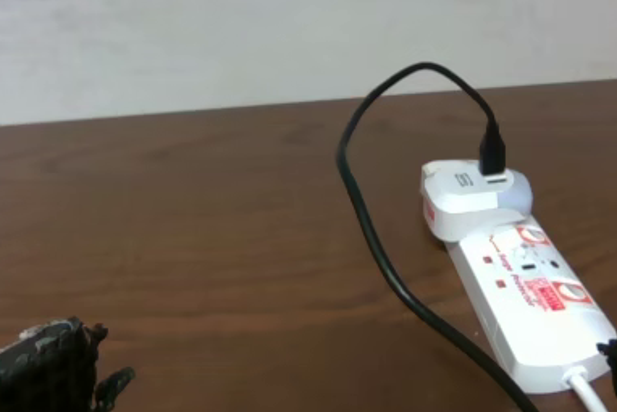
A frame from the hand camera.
> If the gripper moved sideways into the socket at x=520, y=294, which side of the gripper, right or left, would lead into the contact, as the camera sees it?
right
> To keep a napkin apart from the socket at x=520, y=294, which side of the photo, left or right, should it be placed on?
left
